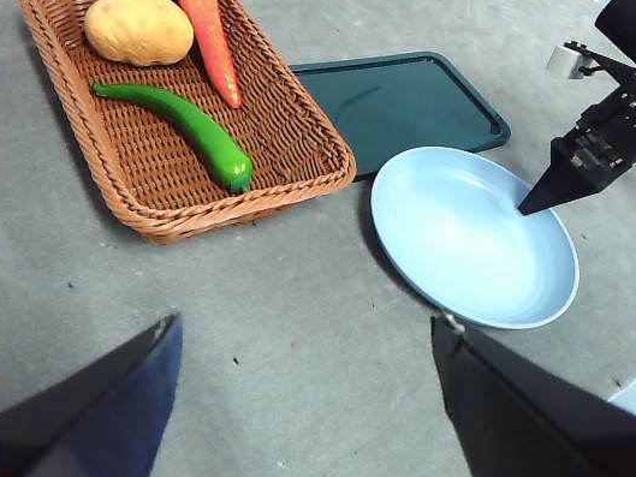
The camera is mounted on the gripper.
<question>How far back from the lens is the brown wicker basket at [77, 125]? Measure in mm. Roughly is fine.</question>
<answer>372</answer>
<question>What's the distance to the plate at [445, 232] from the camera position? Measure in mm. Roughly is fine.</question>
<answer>506</answer>
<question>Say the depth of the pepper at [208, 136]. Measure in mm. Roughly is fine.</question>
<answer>434</answer>
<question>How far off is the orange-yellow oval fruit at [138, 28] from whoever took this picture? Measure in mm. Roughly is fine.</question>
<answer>463</answer>
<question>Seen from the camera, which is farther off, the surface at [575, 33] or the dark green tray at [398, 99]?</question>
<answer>surface at [575, 33]</answer>
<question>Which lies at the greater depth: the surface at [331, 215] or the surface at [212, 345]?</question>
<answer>surface at [331, 215]</answer>
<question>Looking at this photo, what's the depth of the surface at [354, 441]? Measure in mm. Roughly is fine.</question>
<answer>365</answer>
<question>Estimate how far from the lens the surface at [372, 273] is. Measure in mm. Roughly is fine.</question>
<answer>454</answer>
